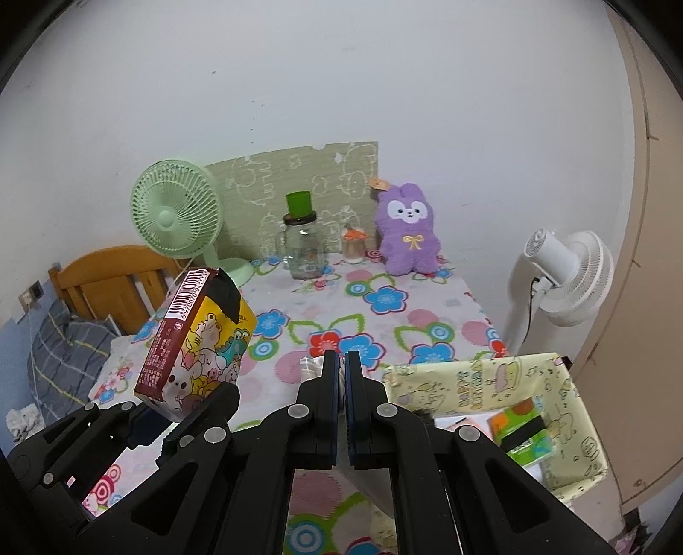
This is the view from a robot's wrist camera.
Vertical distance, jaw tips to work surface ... 183mm
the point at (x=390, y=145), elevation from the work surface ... 272mm
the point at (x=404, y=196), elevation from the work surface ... 151mm
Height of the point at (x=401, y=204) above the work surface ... 138mm
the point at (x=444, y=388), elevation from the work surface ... 73mm
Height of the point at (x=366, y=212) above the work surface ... 102mm
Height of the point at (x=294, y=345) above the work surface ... 0mm
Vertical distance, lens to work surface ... 283mm
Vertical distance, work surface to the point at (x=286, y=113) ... 376mm
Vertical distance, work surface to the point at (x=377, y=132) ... 307mm
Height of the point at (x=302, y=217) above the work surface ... 140mm
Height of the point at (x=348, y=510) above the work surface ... 0mm
